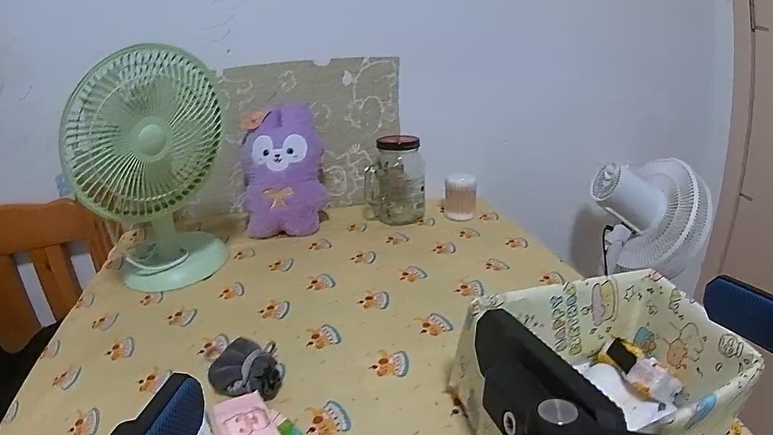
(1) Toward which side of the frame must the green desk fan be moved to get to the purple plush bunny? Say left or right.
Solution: right
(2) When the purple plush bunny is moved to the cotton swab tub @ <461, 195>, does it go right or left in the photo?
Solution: right
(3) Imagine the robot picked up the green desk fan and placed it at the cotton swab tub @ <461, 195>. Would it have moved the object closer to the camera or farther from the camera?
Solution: farther
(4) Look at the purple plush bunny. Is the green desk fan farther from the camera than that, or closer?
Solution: closer
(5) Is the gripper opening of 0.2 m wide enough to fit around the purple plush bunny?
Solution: yes
